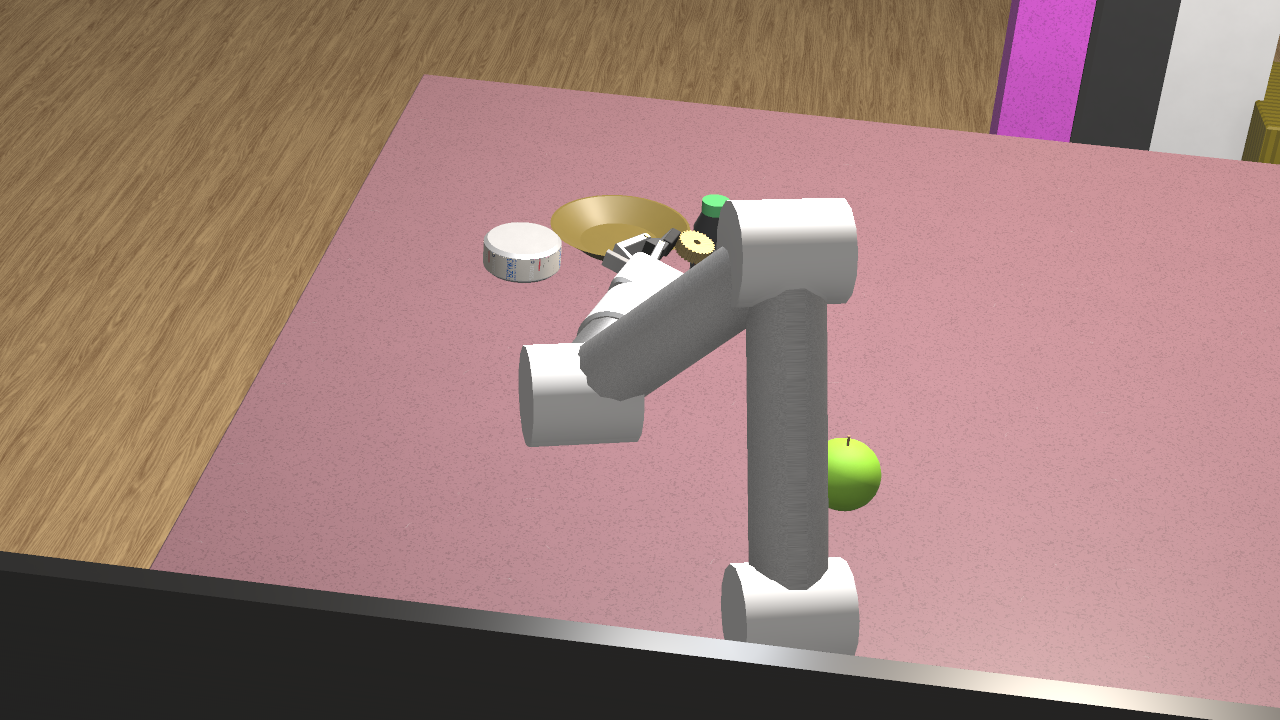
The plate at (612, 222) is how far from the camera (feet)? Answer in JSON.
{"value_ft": 7.4}
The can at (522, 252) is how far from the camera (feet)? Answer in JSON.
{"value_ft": 7.0}
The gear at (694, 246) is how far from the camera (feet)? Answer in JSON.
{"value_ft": 5.7}
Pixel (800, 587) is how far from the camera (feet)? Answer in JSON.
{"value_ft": 4.8}
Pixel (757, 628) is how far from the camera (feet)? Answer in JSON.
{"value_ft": 4.8}
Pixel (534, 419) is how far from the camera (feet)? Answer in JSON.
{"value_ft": 4.9}
